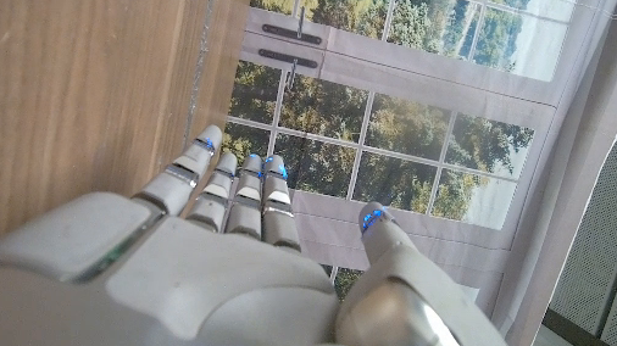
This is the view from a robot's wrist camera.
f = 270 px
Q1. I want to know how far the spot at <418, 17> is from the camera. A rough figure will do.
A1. 0.59 metres.

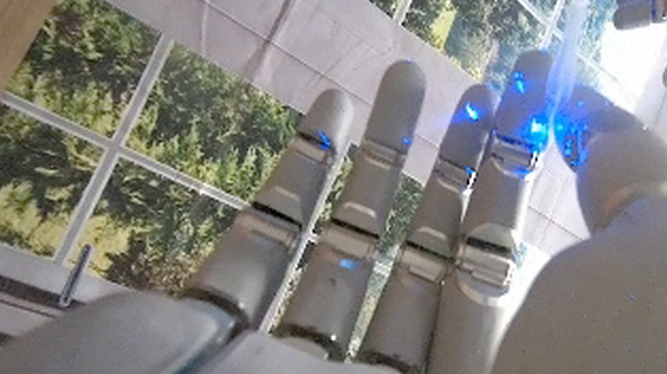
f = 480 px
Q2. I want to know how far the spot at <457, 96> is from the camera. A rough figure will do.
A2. 0.62 metres.

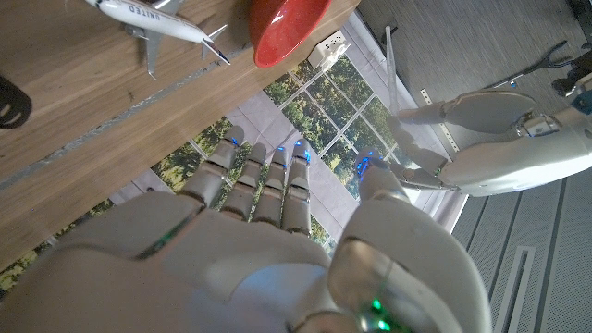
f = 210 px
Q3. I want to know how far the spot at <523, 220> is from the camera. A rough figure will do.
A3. 1.40 metres.

